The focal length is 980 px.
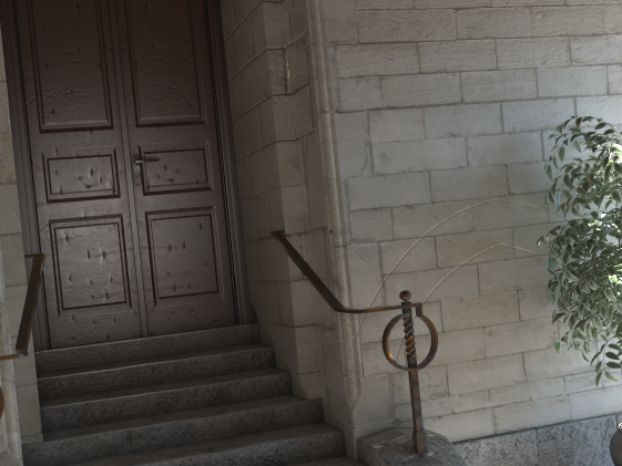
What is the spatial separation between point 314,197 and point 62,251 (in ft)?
4.59

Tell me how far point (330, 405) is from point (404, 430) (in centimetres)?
40

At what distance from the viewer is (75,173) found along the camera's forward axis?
482 cm

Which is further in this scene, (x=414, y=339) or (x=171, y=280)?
(x=171, y=280)

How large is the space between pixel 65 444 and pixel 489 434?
1.75 meters

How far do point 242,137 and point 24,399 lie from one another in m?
1.66

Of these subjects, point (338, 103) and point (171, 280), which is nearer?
point (338, 103)

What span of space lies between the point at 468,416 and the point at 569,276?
78 centimetres

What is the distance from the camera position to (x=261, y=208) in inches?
183

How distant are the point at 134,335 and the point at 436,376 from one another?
5.29 feet

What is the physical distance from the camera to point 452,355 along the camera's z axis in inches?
161

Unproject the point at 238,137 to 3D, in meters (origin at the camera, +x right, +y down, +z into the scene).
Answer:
(-0.36, -0.48, 4.93)

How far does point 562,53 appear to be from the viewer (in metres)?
4.29

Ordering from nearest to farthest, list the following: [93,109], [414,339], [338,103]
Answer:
[414,339] → [338,103] → [93,109]

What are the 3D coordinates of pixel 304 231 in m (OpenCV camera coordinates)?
(-0.03, 0.00, 4.32)

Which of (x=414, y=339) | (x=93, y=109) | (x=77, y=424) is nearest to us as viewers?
(x=414, y=339)

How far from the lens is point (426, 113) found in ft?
13.4

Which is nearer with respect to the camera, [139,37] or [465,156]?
[465,156]

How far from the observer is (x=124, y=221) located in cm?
488

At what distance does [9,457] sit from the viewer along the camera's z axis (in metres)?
3.55

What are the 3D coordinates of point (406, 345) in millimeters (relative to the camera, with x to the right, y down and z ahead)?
(363, 430, 3718)

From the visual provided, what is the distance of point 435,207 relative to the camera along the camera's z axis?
409 cm

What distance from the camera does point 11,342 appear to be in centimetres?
394
